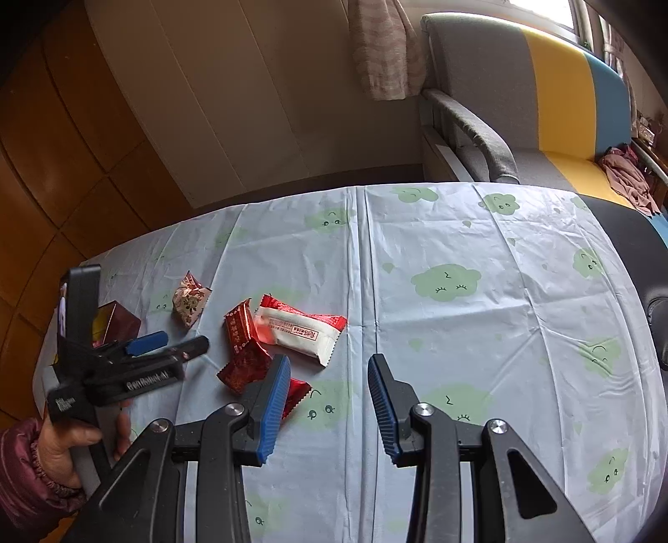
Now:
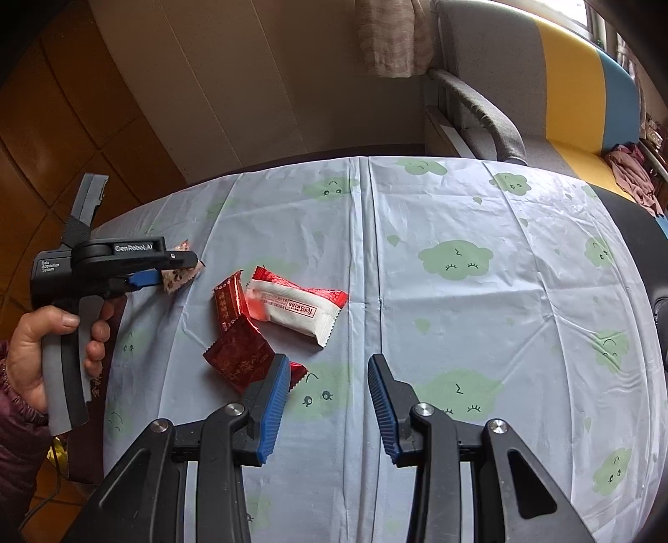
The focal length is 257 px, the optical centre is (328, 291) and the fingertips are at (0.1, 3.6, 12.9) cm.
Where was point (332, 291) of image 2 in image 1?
[332, 316]
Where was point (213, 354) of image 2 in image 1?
[226, 374]
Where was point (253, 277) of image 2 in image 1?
[261, 304]
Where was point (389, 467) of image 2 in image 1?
[388, 471]
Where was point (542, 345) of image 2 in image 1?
[530, 357]
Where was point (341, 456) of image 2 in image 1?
[343, 462]
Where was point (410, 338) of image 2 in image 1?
[404, 356]
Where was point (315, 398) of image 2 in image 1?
[319, 412]
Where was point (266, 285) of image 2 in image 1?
[272, 312]
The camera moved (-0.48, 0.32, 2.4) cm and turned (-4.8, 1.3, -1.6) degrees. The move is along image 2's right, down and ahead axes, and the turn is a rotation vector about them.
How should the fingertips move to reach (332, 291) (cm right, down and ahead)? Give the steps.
Match in image 1: (332, 316)
Lens distortion: small
Corrected for the turn = (332, 316) rotated by (4.8, -1.3, 1.6) degrees = (326, 294)
Shift in x = 326 - 332 = -6 px, too small to triangulate
Depth by eye ~ 20.9 cm
Right of the camera = (x - centre x) * depth / focal length = (332 - 328) * 20.9 / 257 = 0.3 cm
Down from the camera = (y - centre y) * depth / focal length = (291 - 291) * 20.9 / 257 = 0.0 cm
From the fingertips = (right, down, depth) - fingertips = (0.3, 0.0, 20.9) - (0.1, 3.6, 12.9) = (0.2, -3.6, 8.0) cm
Between the fingers? no
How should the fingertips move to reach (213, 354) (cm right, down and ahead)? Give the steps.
Match in image 1: (226, 374)
Lens distortion: small
Corrected for the turn = (226, 374) rotated by (4.8, -1.3, 1.6) degrees = (220, 349)
Shift in x = 220 - 213 = 7 px, too small to triangulate
Depth by eye ~ 18.5 cm
Right of the camera ~ -9.1 cm
Down from the camera ~ 5.0 cm
From the fingertips = (right, down, depth) - fingertips = (-9.1, 5.0, 18.5) - (0.1, 3.6, 12.9) = (-9.2, 1.4, 5.6) cm
Between the fingers? no
